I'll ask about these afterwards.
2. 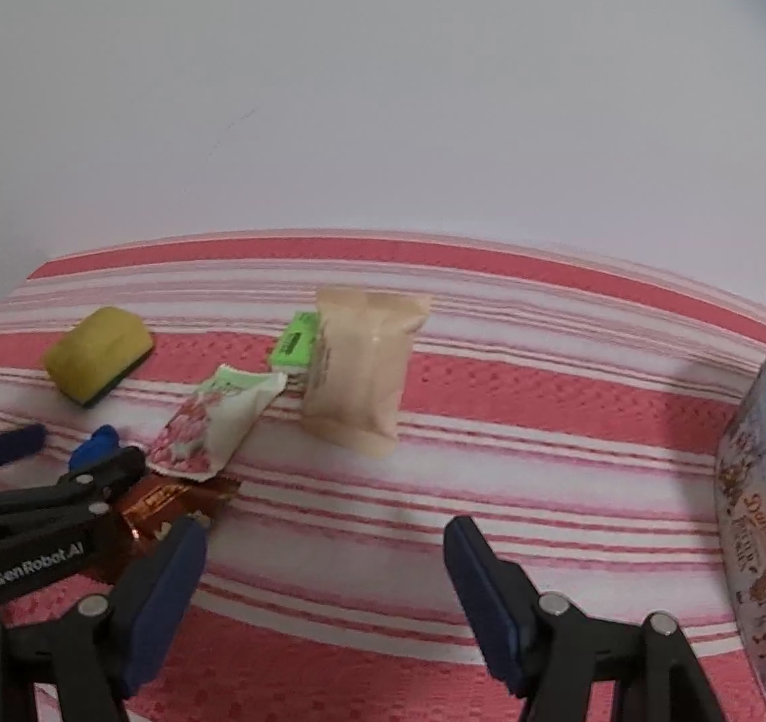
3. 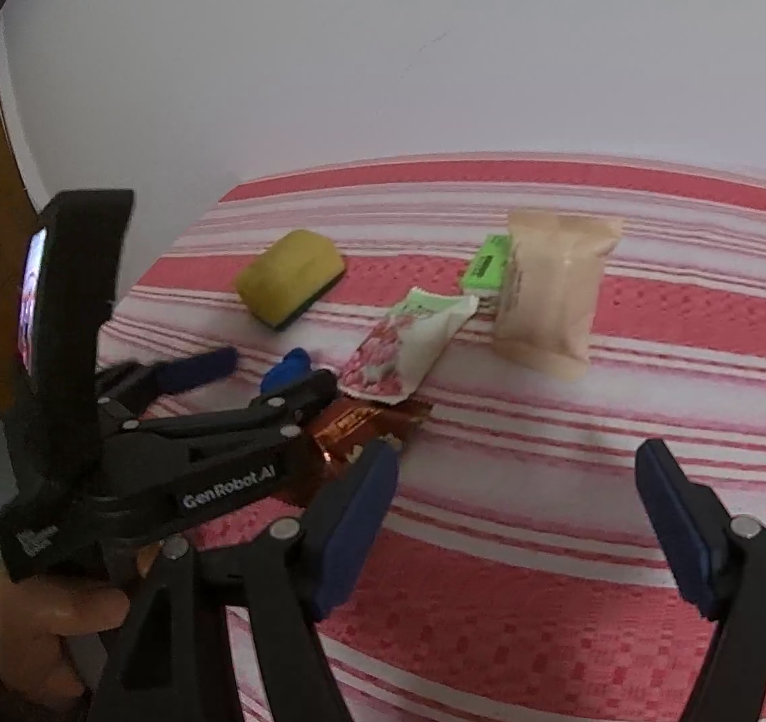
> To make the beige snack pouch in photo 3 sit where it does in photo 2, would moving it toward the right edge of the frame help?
No.
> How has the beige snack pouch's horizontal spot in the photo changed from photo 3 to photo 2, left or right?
Left.
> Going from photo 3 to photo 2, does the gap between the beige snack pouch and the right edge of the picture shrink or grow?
Grow.
